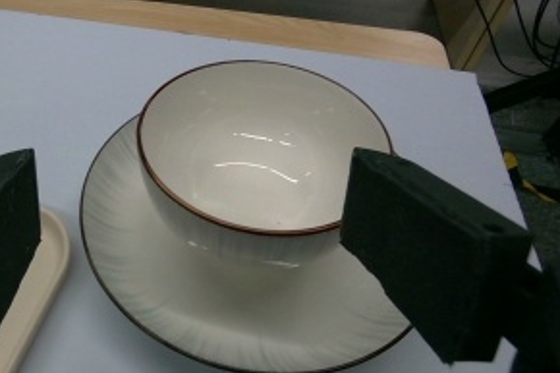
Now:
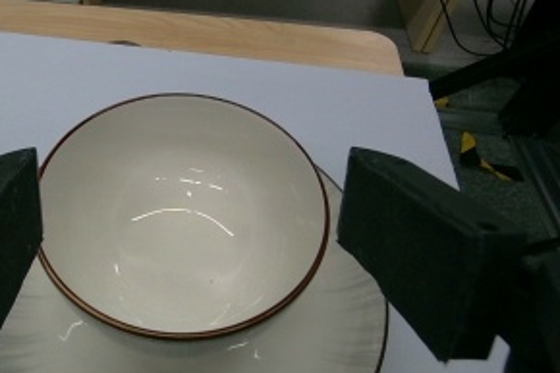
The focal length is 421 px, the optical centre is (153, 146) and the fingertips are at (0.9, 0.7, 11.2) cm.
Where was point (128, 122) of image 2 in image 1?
[211, 82]
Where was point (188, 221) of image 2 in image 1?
[256, 173]
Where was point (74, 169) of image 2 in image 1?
[165, 118]
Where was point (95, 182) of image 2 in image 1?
[180, 131]
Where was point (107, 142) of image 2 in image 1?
[192, 97]
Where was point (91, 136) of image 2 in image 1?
[181, 91]
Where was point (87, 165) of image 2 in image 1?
[176, 115]
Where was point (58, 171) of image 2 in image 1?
[153, 118]
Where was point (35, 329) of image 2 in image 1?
[125, 253]
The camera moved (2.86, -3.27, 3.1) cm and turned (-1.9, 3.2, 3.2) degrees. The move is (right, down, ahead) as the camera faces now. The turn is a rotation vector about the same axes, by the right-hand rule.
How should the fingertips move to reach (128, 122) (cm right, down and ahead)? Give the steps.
Same point in image 1: (211, 82)
Lens distortion: small
With the camera's turn undone = (211, 82) rotated by (1.9, -3.2, -3.2) degrees = (183, 66)
Shift in y = 66 - 122 = -56 px
Pixels from centre = 66 - 146 = -80 px
Depth = (focal length * move down - pixels from centre * move ahead) / shift = (421 * (-3.27) - (-80) * 3.1) / (-56) = (-1376.67 - (-248)) / (-56) = -1128.67 / (-56) = 20.2 cm
Right of the camera = (x - centre x) * depth / focal length = (128 - 153) * 20.2 / 421 = -1.2 cm
Down from the camera = (y - centre y) * depth / focal length = (122 - 146) * 20.2 / 421 = -1.2 cm
Offset = (right, down, depth) - fingertips = (-1.2, -1.2, 20.2) - (0.9, 0.7, 11.2) = (-2.1, -1.9, 9.0) cm
Between the fingers? no
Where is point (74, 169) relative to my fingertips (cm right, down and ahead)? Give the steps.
Same point in image 1: (165, 118)
Lens distortion: small
With the camera's turn undone = (165, 118) rotated by (1.9, -3.2, -3.2) degrees = (140, 104)
Shift in x = 140 - 74 = 66 px
Pixels from centre = 140 - 153 = -13 px
Depth = (focal length * move right - pixels from centre * move ahead) / shift = (421 * 2.86 - (-13) * 3.1) / 66 = (1204.06 - (-40.3)) / 66 = 1244.36 / 66 = 18.9 cm
Right of the camera = (x - centre x) * depth / focal length = (74 - 153) * 18.9 / 421 = -3.5 cm
Down from the camera = (y - centre y) * depth / focal length = (169 - 146) * 18.9 / 421 = 1.0 cm
Offset = (right, down, depth) - fingertips = (-3.5, 1.0, 18.9) - (0.9, 0.7, 11.2) = (-4.4, 0.3, 7.7) cm
Between the fingers? no
